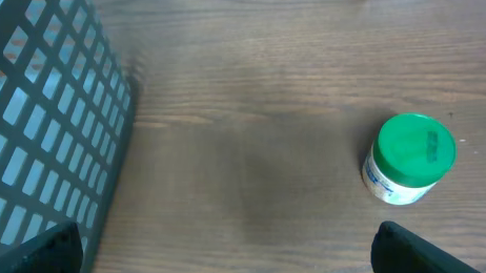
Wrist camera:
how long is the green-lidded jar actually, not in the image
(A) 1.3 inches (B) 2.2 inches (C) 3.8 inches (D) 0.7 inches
(C) 3.8 inches
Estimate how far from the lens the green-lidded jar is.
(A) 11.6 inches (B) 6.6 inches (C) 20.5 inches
(A) 11.6 inches
